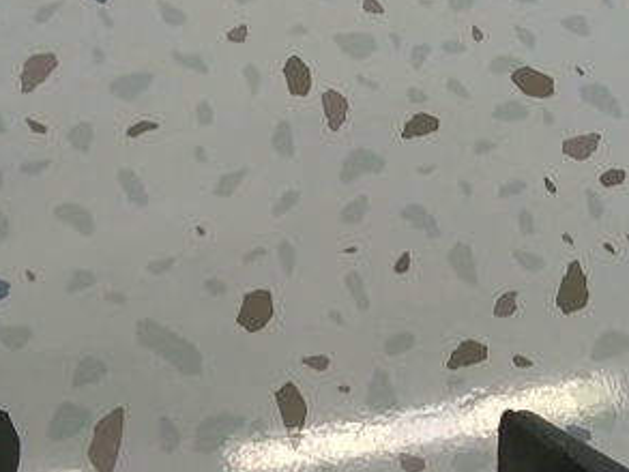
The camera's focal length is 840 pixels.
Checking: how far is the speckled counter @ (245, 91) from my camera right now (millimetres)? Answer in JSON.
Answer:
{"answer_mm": 381}
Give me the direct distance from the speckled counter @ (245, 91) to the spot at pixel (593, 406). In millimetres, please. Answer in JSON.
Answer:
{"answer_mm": 205}
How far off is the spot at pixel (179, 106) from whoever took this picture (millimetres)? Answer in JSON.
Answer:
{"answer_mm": 374}
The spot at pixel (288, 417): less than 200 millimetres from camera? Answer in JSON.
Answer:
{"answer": false}
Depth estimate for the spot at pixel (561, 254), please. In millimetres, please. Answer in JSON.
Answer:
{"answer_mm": 374}
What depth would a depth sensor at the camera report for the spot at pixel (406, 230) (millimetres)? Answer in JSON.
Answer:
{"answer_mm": 368}
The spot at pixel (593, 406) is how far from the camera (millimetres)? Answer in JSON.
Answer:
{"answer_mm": 352}
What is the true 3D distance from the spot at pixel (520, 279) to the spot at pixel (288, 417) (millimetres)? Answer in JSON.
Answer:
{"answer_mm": 119}
